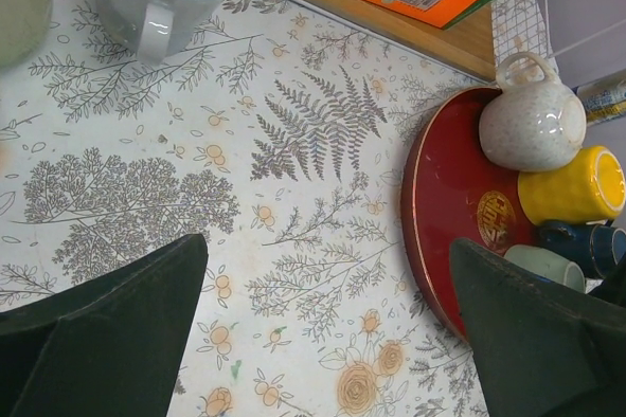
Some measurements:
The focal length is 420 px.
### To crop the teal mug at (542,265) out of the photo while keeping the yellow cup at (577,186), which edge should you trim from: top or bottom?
Bottom.

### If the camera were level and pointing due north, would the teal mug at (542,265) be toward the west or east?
East.

